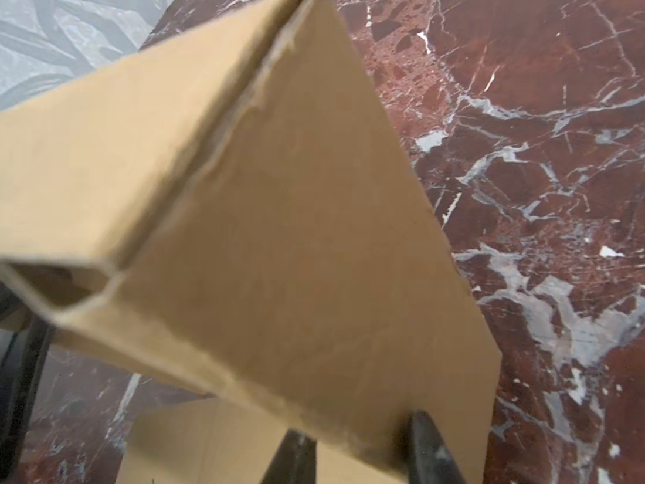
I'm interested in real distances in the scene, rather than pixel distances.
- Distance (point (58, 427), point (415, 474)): 35.0 centimetres
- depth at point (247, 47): 5.9 centimetres
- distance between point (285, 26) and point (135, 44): 75.3 centimetres
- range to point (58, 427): 33.8 centimetres
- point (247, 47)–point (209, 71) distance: 0.7 centimetres
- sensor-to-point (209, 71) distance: 6.1 centimetres
